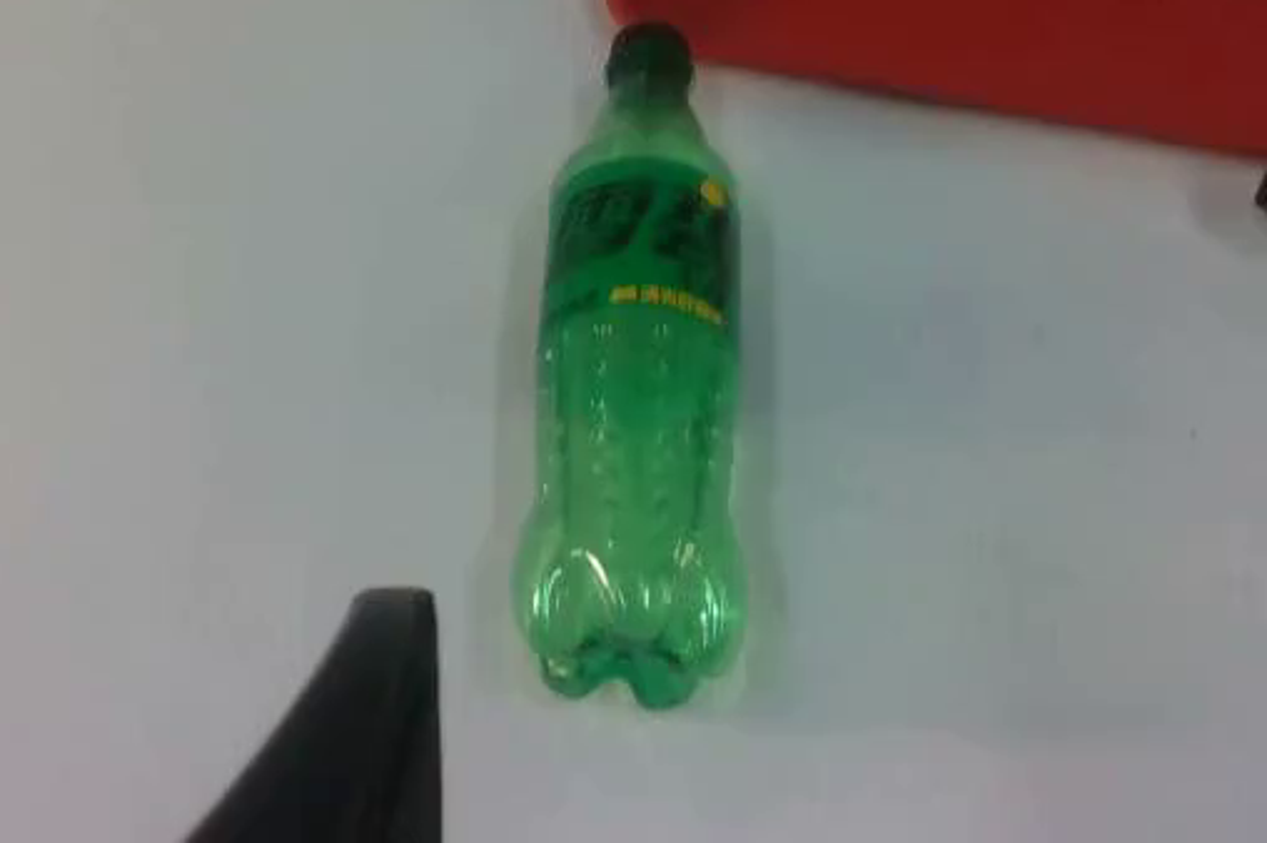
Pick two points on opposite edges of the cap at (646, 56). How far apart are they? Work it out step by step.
Real size ≈ 2.8 cm
Edge pixels: (609, 56), (689, 56)
Size in pixels = 689 − 609 = 80 px
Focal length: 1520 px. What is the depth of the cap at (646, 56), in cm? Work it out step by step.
Depth = focal length × real size / size in pixels = 1520 × 2.8 / 80 = 53.2 cm
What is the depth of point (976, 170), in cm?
53.5
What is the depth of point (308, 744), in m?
0.091
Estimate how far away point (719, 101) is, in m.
0.564
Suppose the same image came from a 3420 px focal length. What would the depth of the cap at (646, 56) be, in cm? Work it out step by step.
Depth = focal length × real size / size in pixels = 3420 × 2.8 / 80 = 119.7 cm
